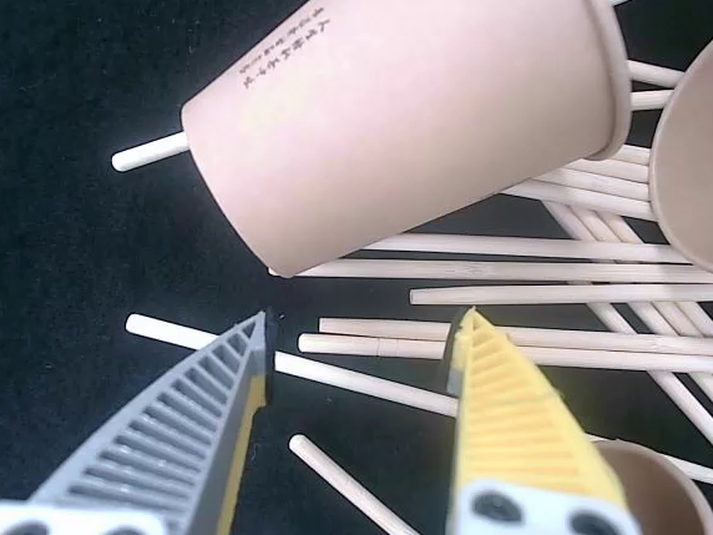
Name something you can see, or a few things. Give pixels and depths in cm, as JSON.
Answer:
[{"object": "paper cup", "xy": [408, 105], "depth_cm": 12.1}, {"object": "black worktop", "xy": [47, 142], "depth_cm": 17.6}]

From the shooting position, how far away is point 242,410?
0.106 metres

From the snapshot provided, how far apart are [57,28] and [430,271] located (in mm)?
144

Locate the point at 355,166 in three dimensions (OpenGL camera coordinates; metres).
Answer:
(0.000, 0.023, -0.129)

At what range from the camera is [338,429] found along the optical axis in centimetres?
17.9

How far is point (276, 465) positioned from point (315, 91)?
0.114 meters

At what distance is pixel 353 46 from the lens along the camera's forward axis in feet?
0.400

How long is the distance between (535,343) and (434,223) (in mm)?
50

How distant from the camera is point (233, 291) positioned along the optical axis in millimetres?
178

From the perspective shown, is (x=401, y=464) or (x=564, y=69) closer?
(x=564, y=69)

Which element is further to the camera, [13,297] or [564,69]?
[13,297]

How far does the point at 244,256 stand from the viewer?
0.180 m

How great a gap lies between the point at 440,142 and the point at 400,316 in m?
0.072

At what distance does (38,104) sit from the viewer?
0.176 m

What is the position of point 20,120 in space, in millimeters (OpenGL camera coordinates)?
(-107, 47, -175)

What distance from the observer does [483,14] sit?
114 millimetres

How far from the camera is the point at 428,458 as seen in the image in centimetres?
18.0

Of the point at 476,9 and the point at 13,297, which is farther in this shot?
the point at 13,297
